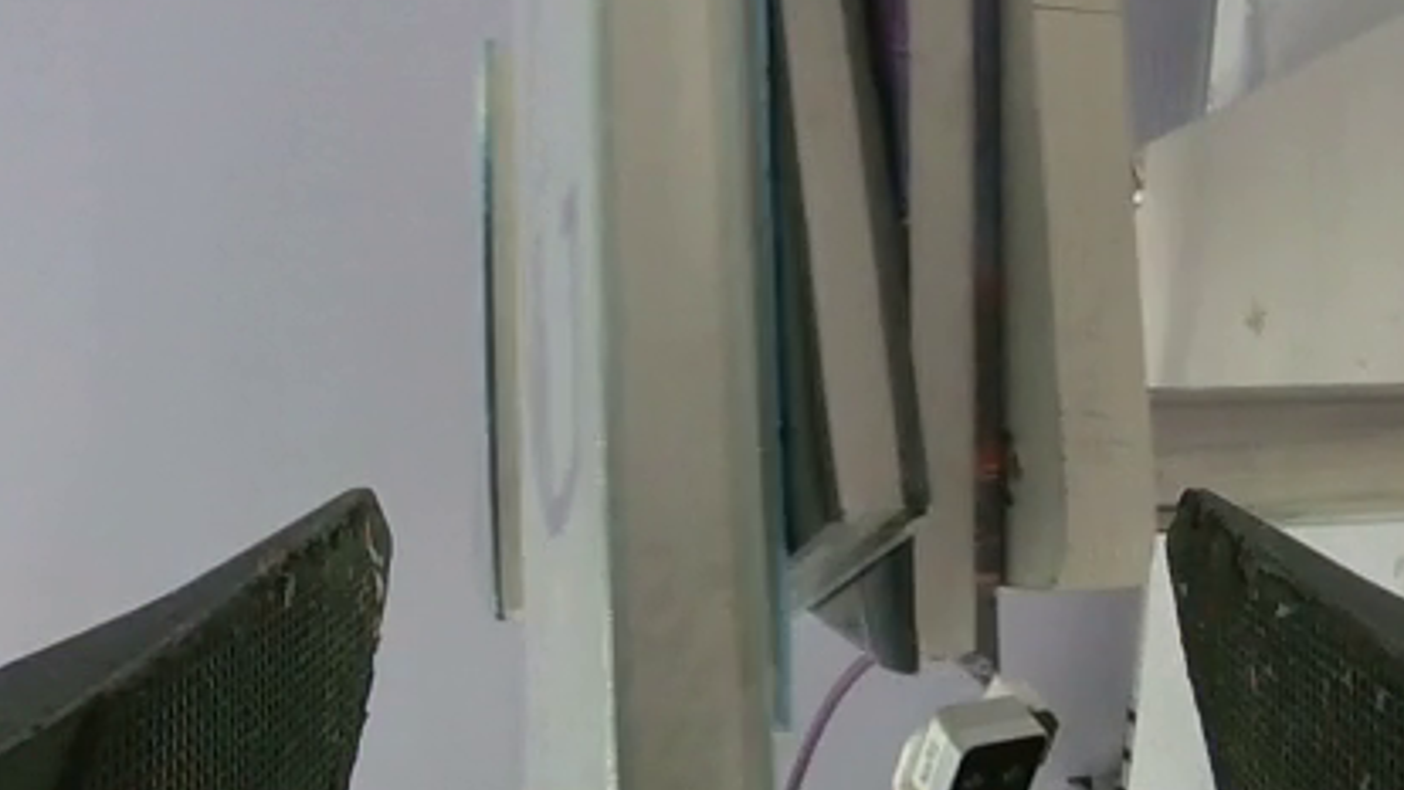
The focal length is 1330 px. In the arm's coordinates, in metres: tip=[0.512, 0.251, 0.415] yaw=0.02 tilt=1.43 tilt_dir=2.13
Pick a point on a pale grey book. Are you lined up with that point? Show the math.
Pale grey book: pixel (649, 361)
Where the gripper would land if lowered straight down: right of the image
Error right in the image ≈ -0.012 m
Error up in the image ≈ 0.018 m
Image right, in the arm's axes = (cos(yaw), sin(yaw)) = (cos(0.02), sin(0.02)) = (1.000, 0.020)
Image up, in the arm's axes = (-sin(yaw), cos(yaw)) = (-0.020, 1.000)
Move = error right × image right + error up × image up = -0.012 × (1.000, 0.020) + 0.018 × (-0.020, 1.000) = (-0.012, 0.018) m
New position = tip + move = (0.512, 0.251) + (-0.012, 0.018) = (0.500, 0.269) m
Distance to move = √((-0.012)² + 0.018²) = 0.022 m
Lined up (within 0.02 m)? 0.022 ≥ 0.02, so no
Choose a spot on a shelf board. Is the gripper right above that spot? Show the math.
Shelf board: pixel (1069, 191)
Where the gripper would land if lowered straight down: right of the image
Error right in the image ≈ -0.034 m
Error up in the image ≈ 0.050 m
Image right, in the arm's axes = (cos(yaw), sin(yaw)) = (cos(0.02), sin(0.02)) = (1.000, 0.020)
Image up, in the arm's axes = (-sin(yaw), cos(yaw)) = (-0.020, 1.000)
Move = error right × image right + error up × image up = -0.034 × (1.000, 0.020) + 0.050 × (-0.020, 1.000) = (-0.035, 0.049) m
New position = tip + move = (0.512, 0.251) + (-0.035, 0.049) = (0.477, 0.300) m
Distance to move = √((-0.035)² + 0.049²) = 0.060 m
Lined up (within 0.02 m)? 0.060 ≥ 0.02, so no
